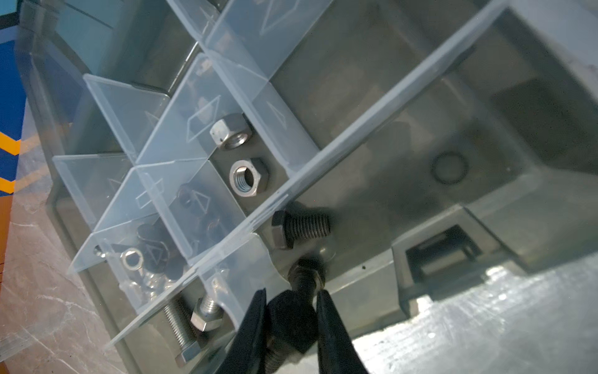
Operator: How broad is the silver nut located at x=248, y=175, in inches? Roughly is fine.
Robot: 1in
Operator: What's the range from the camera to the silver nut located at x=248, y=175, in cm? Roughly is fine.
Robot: 15cm
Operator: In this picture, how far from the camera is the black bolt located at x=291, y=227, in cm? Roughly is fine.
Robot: 12cm
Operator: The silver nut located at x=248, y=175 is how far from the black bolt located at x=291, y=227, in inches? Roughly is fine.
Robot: 2in
